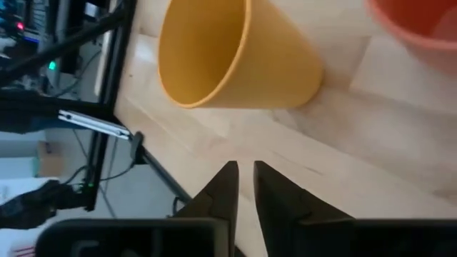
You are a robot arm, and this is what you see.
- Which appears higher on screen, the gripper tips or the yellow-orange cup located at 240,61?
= The yellow-orange cup located at 240,61
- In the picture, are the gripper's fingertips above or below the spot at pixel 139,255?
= Above
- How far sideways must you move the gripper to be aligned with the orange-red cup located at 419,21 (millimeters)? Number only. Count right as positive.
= 108
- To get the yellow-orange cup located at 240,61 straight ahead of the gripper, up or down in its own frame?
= up
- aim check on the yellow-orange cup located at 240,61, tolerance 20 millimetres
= No
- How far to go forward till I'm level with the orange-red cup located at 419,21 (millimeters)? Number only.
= 59
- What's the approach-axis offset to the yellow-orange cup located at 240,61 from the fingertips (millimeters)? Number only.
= 22
